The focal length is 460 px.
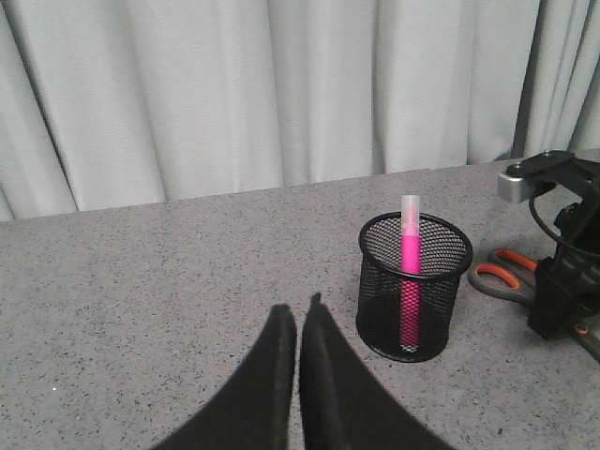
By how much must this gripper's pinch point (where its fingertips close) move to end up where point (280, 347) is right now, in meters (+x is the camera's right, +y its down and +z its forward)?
(-0.003, -0.006, -0.028)

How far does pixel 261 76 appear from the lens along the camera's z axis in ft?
1.783

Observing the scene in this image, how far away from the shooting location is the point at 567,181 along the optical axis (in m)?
0.364

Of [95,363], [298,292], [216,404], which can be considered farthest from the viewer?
[298,292]

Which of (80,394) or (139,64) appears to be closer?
(80,394)

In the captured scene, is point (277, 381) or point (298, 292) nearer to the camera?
point (277, 381)

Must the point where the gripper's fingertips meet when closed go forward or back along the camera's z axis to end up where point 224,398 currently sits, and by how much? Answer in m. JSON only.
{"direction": "back", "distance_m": 0.045}

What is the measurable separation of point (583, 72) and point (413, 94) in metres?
0.268

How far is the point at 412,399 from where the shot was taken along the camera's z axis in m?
0.357

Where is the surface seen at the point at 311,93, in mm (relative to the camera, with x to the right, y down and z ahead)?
(14, -144, 589)

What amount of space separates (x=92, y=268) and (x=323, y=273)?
24.2 centimetres

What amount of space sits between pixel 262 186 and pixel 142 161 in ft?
0.519

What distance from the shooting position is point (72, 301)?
44.6 cm

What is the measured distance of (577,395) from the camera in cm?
36.1

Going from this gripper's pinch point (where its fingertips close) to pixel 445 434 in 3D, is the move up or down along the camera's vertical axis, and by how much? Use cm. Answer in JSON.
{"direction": "down", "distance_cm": 13.0}

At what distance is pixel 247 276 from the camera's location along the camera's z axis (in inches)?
18.86

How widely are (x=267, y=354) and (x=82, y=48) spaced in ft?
1.608

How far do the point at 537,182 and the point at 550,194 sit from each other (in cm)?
27.4

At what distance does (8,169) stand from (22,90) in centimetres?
10.4

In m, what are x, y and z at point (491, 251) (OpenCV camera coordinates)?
(0.211, 0.050, 0.513)

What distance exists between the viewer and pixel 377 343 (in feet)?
1.287

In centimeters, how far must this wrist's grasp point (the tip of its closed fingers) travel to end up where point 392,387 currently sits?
28.2

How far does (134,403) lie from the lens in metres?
0.354

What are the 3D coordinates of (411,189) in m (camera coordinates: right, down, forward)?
(0.151, -0.023, 0.632)

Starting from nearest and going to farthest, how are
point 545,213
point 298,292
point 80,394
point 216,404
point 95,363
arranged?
1. point 216,404
2. point 80,394
3. point 95,363
4. point 298,292
5. point 545,213

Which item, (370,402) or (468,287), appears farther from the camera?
(468,287)

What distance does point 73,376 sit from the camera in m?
0.375
